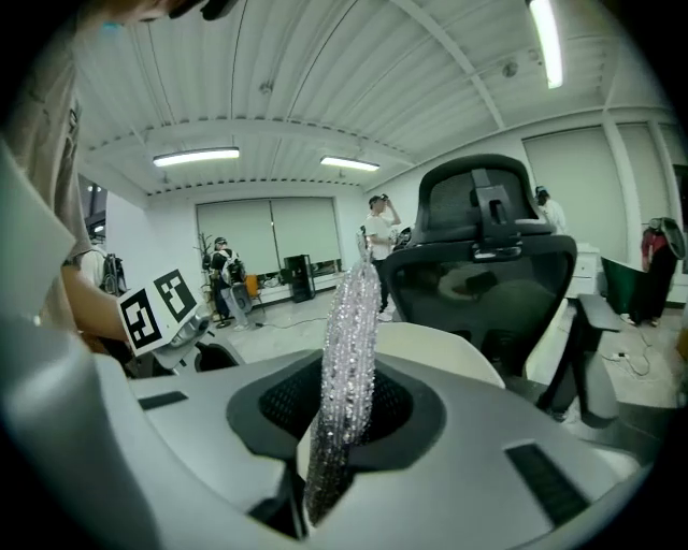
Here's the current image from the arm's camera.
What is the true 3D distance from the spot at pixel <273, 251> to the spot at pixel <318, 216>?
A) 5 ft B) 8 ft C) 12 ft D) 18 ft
A
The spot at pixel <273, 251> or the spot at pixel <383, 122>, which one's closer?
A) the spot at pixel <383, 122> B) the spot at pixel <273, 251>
A
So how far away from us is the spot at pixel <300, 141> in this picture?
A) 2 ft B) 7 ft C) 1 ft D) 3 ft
B
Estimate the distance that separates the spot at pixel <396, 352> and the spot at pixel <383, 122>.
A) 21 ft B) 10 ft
B
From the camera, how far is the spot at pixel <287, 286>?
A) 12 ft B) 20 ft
A
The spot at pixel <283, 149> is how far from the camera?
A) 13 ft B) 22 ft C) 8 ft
C
